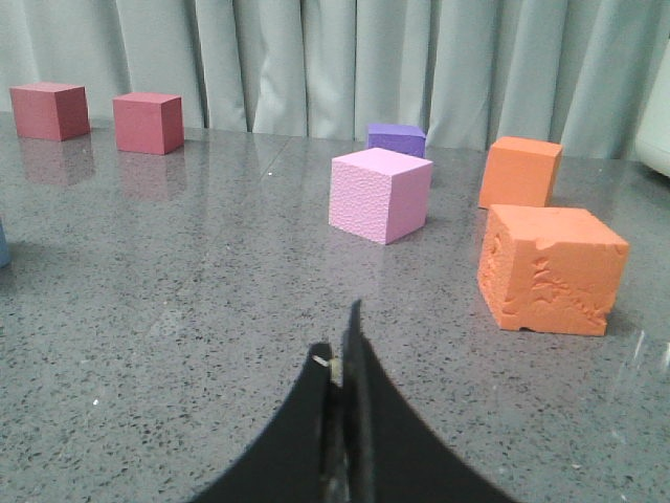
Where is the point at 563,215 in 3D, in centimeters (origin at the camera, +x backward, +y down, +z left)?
(-32.4, -1.5, -14.5)

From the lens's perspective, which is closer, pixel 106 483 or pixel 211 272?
pixel 106 483

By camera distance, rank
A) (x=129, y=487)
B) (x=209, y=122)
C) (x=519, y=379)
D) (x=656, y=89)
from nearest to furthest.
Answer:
(x=129, y=487) < (x=519, y=379) < (x=656, y=89) < (x=209, y=122)

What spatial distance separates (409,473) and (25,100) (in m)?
0.707

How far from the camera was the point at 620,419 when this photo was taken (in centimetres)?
24.6

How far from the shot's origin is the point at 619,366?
0.936 ft

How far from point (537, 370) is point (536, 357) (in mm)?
11

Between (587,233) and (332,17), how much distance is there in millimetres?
515

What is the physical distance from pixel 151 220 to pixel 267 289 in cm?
15.2

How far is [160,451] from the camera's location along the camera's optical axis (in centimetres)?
21.3

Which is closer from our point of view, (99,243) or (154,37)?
(99,243)

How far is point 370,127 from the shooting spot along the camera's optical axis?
0.555 m

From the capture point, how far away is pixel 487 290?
34.0 centimetres

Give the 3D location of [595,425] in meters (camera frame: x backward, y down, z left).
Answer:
(-0.241, 0.086, -0.122)

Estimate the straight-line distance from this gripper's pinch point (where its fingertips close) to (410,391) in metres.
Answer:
0.149

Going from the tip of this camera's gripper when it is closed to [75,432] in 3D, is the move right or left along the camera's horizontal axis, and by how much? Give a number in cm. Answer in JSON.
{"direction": "left", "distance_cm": 11.1}

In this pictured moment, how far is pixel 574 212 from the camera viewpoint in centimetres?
33.2

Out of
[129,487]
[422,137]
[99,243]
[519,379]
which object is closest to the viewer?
[129,487]

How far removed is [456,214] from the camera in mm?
492

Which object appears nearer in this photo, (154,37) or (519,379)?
(519,379)

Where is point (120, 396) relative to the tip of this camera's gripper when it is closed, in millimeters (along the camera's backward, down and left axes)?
(-123, 41, 100)

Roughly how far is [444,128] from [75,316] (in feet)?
1.881

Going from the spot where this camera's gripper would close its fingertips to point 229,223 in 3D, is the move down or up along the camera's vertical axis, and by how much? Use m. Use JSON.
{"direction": "up", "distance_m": 0.045}

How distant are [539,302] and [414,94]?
48.7 centimetres

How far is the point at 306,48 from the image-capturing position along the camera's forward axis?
2.375 ft

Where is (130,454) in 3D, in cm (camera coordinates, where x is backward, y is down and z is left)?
(-21.0, 8.7, 8.1)

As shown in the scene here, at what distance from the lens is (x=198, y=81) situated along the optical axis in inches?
29.26
